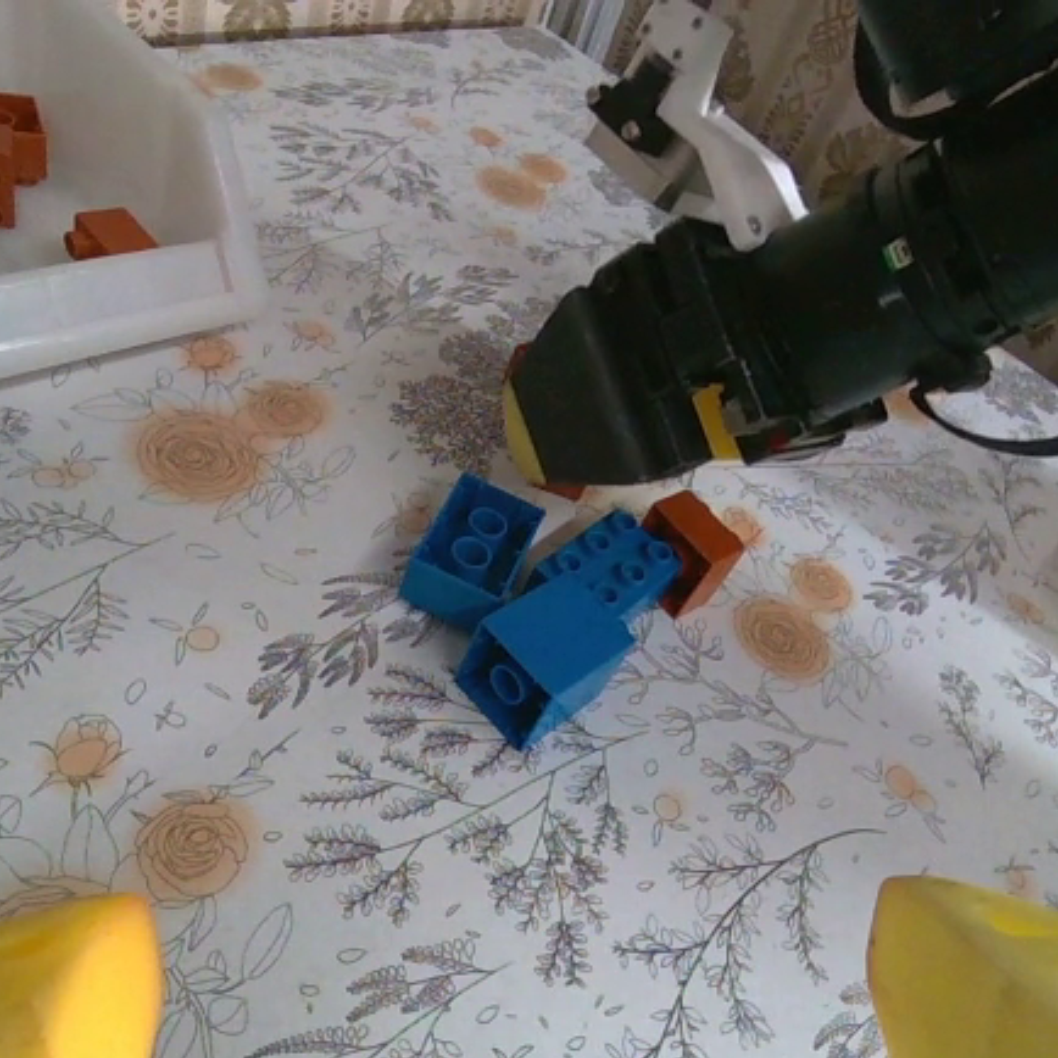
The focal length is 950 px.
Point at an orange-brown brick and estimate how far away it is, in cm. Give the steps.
Location: (686, 522)
Endpoints: (647, 519), (716, 588)
Size in the image = sqrt((716 - 647)^2 + (588 - 519)^2) = 98 px
Actual size: about 3.4 cm
Depth = focal length * actual size / size in the image = 950 * 3.4 / 98 = 33.0 cm
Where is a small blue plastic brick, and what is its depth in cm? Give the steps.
Location: (464, 571)
Endpoints: (426, 532), (516, 577)
Size in the image = sqrt((516 - 426)^2 + (577 - 532)^2) = 101 px
Actual size: about 3.3 cm
Depth = focal length * actual size / size in the image = 950 * 3.3 / 101 = 31.0 cm
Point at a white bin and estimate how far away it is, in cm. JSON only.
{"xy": [137, 145], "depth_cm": 34.7}
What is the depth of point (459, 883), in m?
0.255
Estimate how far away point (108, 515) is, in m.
0.298
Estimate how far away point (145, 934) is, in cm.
9.3
